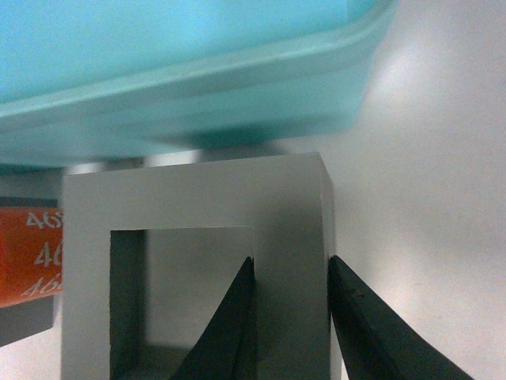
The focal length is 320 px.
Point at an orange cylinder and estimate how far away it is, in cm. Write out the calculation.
Pixel: (30, 229)
Edge pixels: (31, 207), (31, 299)
Span in the image = 299 - 207 = 92 px
True span ≈ 4.4 cm
Depth = focal length * true span / span in the image = 320 * 4.4 / 92 = 15.3 cm
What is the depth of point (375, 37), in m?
0.072
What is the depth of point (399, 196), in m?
0.157
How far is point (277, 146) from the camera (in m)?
0.178
